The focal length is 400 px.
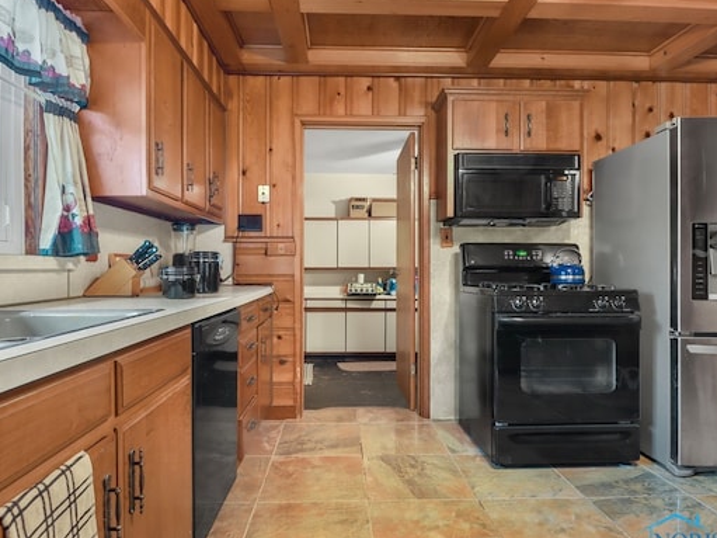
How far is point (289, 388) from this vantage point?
2653 mm

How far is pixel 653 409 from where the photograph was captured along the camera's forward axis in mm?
2087

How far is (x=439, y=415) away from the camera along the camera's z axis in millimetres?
2686

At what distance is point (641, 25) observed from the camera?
8.00ft

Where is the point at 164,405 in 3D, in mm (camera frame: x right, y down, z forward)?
(-532, 374, 1073)

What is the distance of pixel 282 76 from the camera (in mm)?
2689

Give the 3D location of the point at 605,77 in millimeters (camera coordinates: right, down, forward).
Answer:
(1659, -1282, 2785)

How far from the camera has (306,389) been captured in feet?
10.9

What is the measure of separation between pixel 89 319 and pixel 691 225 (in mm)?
2514

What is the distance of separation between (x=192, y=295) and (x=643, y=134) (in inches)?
120

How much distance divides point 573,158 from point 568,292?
2.93 feet

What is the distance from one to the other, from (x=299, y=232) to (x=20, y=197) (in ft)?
5.01

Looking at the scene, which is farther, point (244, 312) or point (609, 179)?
point (609, 179)

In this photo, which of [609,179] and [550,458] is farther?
[609,179]

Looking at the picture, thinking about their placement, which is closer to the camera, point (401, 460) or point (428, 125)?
point (401, 460)

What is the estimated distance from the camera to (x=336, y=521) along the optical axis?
5.05 feet

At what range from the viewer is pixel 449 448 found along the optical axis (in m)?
2.23

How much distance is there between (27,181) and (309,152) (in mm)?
3016

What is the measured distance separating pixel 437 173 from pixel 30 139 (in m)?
2.14

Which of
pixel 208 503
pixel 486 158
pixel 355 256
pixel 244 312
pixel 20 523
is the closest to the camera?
pixel 20 523

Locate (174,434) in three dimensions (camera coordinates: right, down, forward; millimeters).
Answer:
(-533, 480, 1130)

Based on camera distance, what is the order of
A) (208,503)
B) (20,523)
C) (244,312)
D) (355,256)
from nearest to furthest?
(20,523), (208,503), (244,312), (355,256)

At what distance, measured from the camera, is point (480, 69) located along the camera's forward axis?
105 inches
